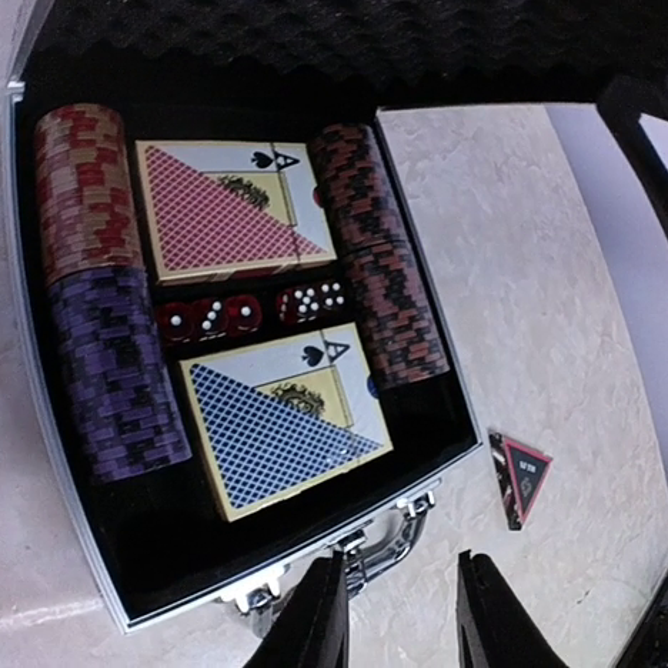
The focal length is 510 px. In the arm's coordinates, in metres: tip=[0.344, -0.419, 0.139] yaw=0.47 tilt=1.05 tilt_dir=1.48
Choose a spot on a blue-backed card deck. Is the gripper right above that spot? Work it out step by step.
Blue-backed card deck: pixel (287, 410)
Going straight down, the gripper lands at: (212, 543)
Error right in the image ≈ 0.031 m
Error up in the image ≈ 0.056 m
Image right, in the arm's axes = (cos(yaw), sin(yaw)) = (cos(0.47), sin(0.47)) = (0.892, 0.453)
Image up, in the arm's axes = (-sin(yaw), cos(yaw)) = (-0.453, 0.892)
Move = error right · image right + error up · image up = 0.031 · (0.892, 0.453) + 0.056 · (-0.453, 0.892) = (0.002, 0.064) m
New position = tip + move = (0.344, -0.419) + (0.002, 0.064) = (0.346, -0.355) m
Distance to move = √(0.002² + 0.064²) = 0.064 m
Lined up (within 0.02 m)? 0.064 ≥ 0.02, so no
